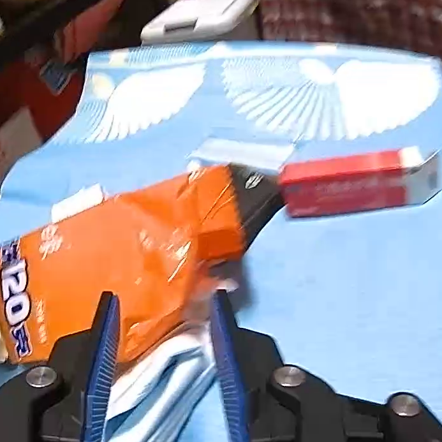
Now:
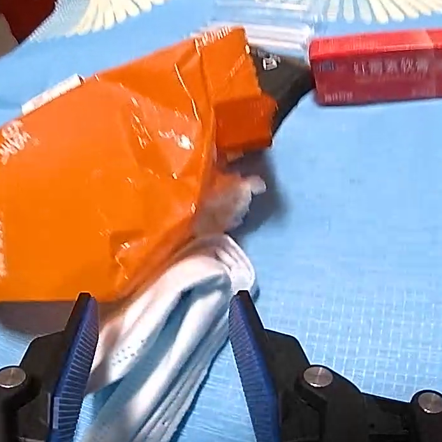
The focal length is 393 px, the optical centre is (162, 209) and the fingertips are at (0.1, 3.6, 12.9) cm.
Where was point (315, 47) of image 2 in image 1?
[286, 172]
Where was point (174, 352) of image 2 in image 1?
[164, 397]
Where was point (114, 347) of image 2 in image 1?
[123, 391]
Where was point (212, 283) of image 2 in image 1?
[193, 352]
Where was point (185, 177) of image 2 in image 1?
[178, 279]
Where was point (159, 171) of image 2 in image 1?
[160, 274]
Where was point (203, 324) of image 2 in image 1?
[186, 380]
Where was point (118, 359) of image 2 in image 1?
[126, 397]
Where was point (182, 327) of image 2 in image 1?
[171, 380]
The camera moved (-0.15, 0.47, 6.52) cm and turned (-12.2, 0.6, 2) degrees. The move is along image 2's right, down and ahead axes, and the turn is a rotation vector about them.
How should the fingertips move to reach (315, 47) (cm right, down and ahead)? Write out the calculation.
Same point in image 1: (286, 172)
Lens distortion: too large to triangulate
Depth ≈ 19.9 cm
Right of the camera ≈ 8.7 cm
Down from the camera ≈ -9.3 cm
Offset = (right, down, depth) - fingertips = (8.7, -9.3, 19.9) - (0.1, 3.6, 12.9) = (8.6, -12.9, 7.0) cm
Between the fingers? no
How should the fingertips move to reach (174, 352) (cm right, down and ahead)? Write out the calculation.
Same point in image 1: (164, 397)
Lens distortion: too large to triangulate
Depth ≈ 12.4 cm
Right of the camera ≈ 0.4 cm
Down from the camera ≈ 4.7 cm
Offset = (right, down, depth) - fingertips = (0.4, 4.7, 12.4) - (0.1, 3.6, 12.9) = (0.3, 1.1, -0.5) cm
Between the fingers? yes
